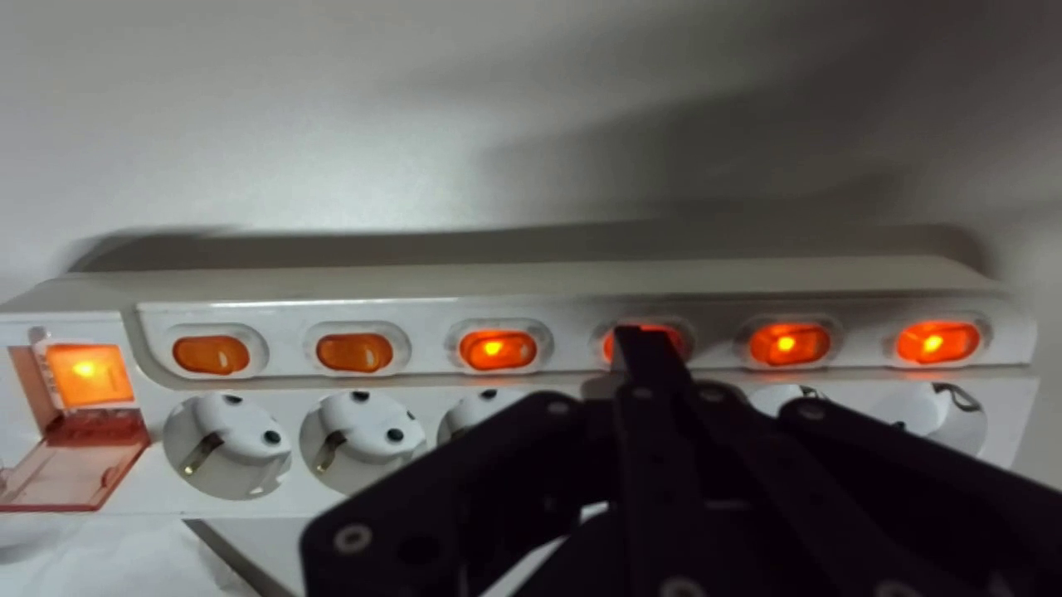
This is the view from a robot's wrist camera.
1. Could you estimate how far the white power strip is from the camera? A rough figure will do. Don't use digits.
seven inches
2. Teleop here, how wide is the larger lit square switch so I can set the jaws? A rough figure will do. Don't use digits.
one inch
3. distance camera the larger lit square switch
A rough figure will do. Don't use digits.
seven inches
